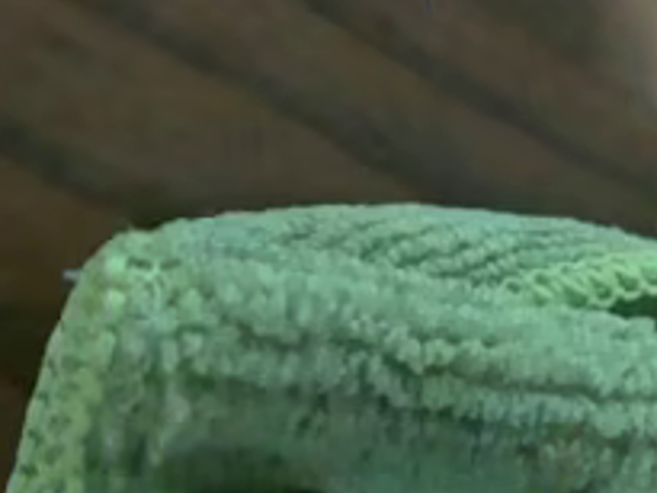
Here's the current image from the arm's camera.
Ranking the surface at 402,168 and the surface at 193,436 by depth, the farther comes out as the surface at 402,168.
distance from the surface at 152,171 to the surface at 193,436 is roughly 2.3 centimeters
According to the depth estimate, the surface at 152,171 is 9.0 centimeters from the camera.
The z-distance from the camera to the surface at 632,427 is 9.7 centimeters.
